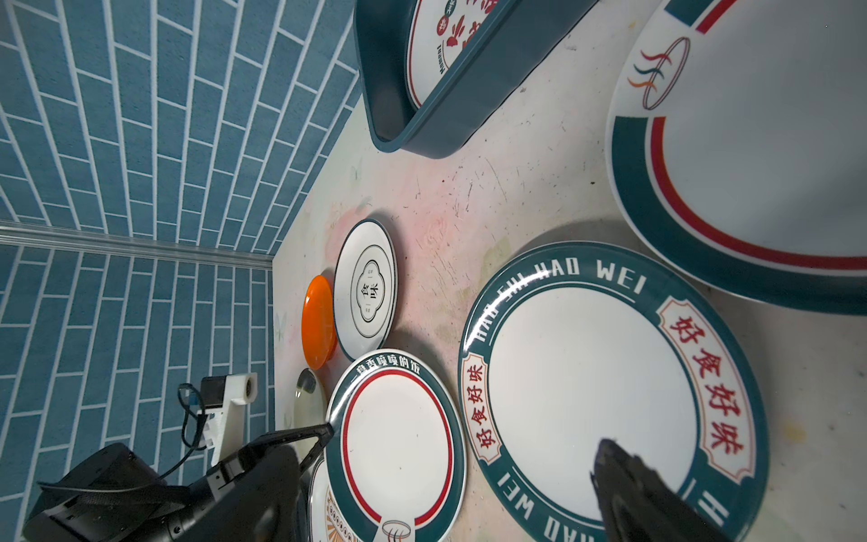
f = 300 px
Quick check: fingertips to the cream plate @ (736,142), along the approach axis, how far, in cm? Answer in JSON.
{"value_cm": 10.5}
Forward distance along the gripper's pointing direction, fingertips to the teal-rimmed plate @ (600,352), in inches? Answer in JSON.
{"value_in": 3.6}
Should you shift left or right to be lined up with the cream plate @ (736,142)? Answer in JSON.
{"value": "right"}
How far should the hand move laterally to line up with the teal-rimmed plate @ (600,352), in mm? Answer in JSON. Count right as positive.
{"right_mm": 104}
